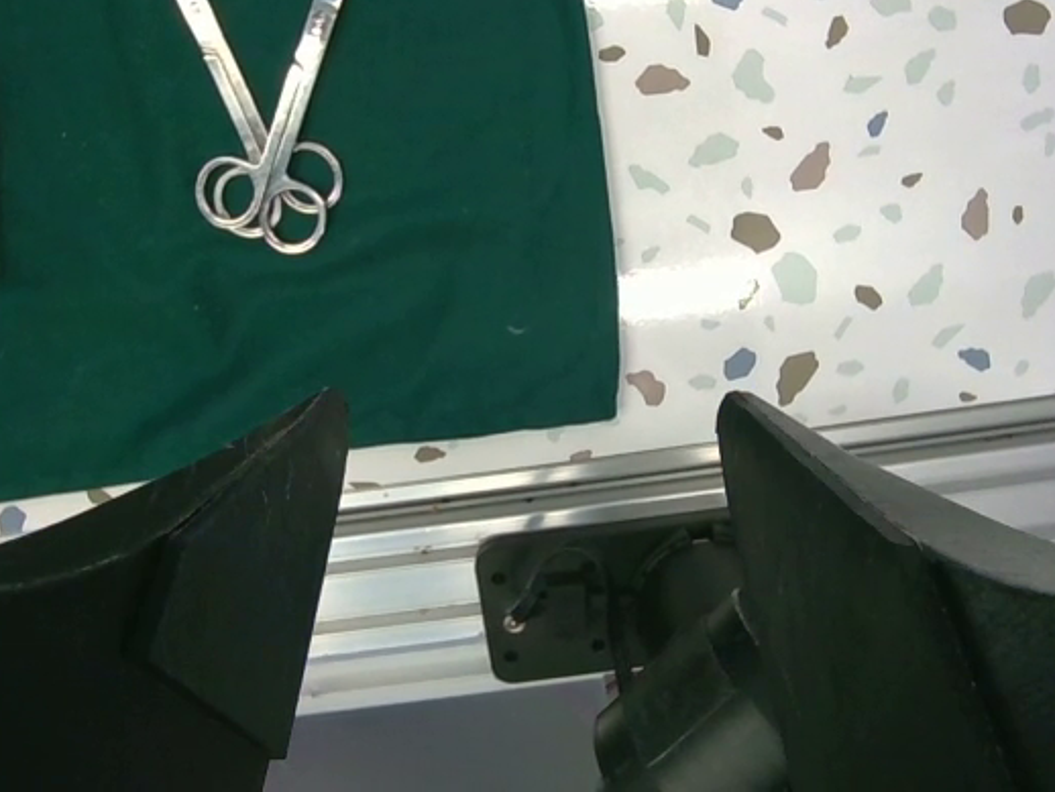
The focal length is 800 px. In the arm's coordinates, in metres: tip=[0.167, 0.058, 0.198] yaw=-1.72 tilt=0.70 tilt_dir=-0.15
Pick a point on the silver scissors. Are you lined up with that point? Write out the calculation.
Silver scissors: pixel (267, 149)
Going straight down, the gripper lands at: (535, 280)
Gap right in the image ≈ -0.107 m
Gap up in the image ≈ 0.054 m
Image right, in the arm's axes = (cos(yaw), sin(yaw)) = (cos(-1.72), sin(-1.72)) = (-0.149, -0.989)
Image up, in the arm's axes = (-sin(yaw), cos(yaw)) = (0.989, -0.149)
Move = gap right * image right + gap up * image up = -0.107 * (-0.149, -0.989) + 0.054 * (0.989, -0.149) = (0.069, 0.098) m
New position = tip + move = (0.167, 0.058) + (0.069, 0.098) = (0.236, 0.156) m
Length of the move = sqrt(0.069^2 + 0.098^2) = 0.120 m
Lined up (within 0.02 m)? 0.120 >= 0.02, so no
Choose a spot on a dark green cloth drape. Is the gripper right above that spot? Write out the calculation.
Dark green cloth drape: pixel (137, 334)
Going straight down, the gripper lands at: (535, 280)
Gap right in the image ≈ -0.167 m
Gap up in the image ≈ -0.022 m
Image right, in the arm's axes = (cos(yaw), sin(yaw)) = (cos(-1.72), sin(-1.72)) = (-0.149, -0.989)
Image up, in the arm's axes = (-sin(yaw), cos(yaw)) = (0.989, -0.149)
Move = gap right * image right + gap up * image up = -0.167 * (-0.149, -0.989) + (-0.022) * (0.989, -0.149) = (0.003, 0.168) m
New position = tip + move = (0.167, 0.058) + (0.003, 0.168) = (0.170, 0.226) m
Length of the move = sqrt(0.003^2 + 0.168^2) = 0.168 m
Lined up (within 0.02 m)? 0.168 >= 0.02, so no
